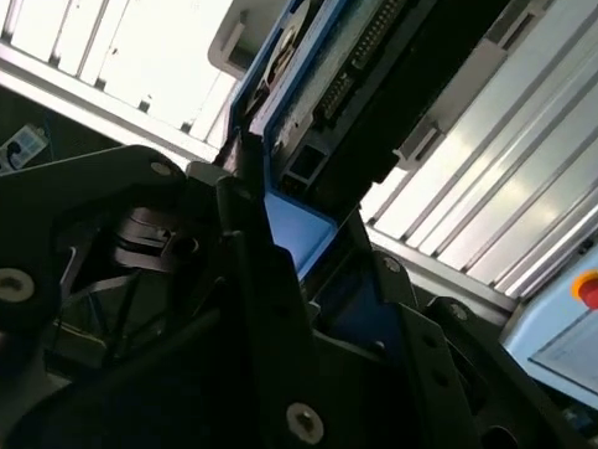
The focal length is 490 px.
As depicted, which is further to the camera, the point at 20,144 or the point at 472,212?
the point at 20,144

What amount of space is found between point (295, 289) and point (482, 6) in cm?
6.6

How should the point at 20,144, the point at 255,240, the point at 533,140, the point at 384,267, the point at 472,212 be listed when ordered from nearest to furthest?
the point at 255,240 → the point at 384,267 → the point at 533,140 → the point at 472,212 → the point at 20,144

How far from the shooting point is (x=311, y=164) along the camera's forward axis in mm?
118

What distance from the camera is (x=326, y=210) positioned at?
12.4 cm

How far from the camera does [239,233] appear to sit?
0.310 feet

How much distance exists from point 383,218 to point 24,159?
1143mm

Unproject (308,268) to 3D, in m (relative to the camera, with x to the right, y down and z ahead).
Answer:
(0.002, 0.012, 0.131)

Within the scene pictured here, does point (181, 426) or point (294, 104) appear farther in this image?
point (294, 104)

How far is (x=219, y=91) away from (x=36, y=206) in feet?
1.14

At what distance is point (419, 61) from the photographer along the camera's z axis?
0.341 ft

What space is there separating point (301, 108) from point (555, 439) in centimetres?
8.8

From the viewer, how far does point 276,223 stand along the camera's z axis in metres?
0.12

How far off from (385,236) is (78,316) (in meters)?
1.25

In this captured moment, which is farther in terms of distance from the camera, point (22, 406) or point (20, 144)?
point (20, 144)

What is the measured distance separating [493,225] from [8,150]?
1.23 m

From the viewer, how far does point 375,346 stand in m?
0.11

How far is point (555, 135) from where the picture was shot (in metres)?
0.45

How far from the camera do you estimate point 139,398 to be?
6.4 cm

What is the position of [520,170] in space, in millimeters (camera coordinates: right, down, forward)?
(202, -50, 466)

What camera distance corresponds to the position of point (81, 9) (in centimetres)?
36.2

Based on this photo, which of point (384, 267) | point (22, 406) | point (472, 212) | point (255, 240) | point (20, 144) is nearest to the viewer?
point (22, 406)

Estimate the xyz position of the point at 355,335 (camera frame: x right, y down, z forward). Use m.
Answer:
(0.013, 0.026, 0.116)
